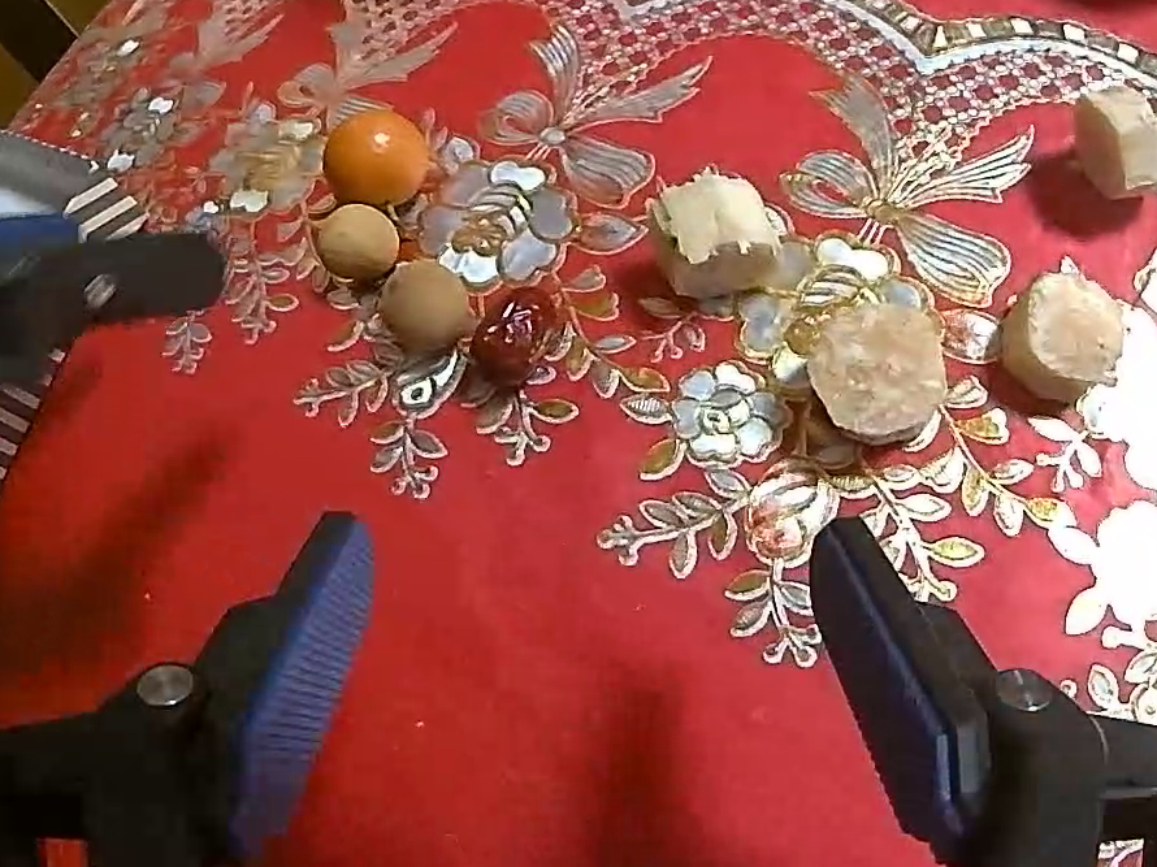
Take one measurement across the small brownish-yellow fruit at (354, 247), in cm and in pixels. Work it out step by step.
Actual size ≈ 2.5 cm
Opposite edges: (330, 272), (387, 215)
Size in the image = √((387 - 330)² + (272 - 215)²) = 81 px
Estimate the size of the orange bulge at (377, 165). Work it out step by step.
Actual size ≈ 3.0 cm
Opposite edges: (377, 109), (377, 206)
Size in the image = 206 - 109 = 97 px
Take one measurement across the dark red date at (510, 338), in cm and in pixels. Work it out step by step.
Actual size ≈ 2.8 cm
Opposite edges: (487, 379), (540, 288)
Size in the image = √((540 - 487)² + (379 - 288)²) = 105 px
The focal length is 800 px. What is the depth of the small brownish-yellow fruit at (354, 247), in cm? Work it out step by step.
Distance from the camera = focal length × actual size / size in the image = 800 × 2.5 / 81 = 24.7 cm
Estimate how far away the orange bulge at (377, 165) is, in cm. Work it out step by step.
Distance from the camera = focal length × actual size / size in the image = 800 × 3.0 / 97 = 24.7 cm
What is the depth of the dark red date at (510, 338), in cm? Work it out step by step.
Distance from the camera = focal length × actual size / size in the image = 800 × 2.8 / 105 = 21.3 cm
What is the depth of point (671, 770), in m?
0.157
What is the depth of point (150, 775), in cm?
6.1
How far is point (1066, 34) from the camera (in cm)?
22.0
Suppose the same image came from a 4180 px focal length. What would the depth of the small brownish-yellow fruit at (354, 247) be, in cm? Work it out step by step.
Distance from the camera = focal length × actual size / size in the image = 4180 × 2.5 / 81 = 129.0 cm
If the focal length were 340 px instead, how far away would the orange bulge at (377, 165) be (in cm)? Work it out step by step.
Distance from the camera = focal length × actual size / size in the image = 340 × 3.0 / 97 = 10.5 cm
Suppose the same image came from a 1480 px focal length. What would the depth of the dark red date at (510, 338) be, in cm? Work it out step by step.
Distance from the camera = focal length × actual size / size in the image = 1480 × 2.8 / 105 = 39.5 cm
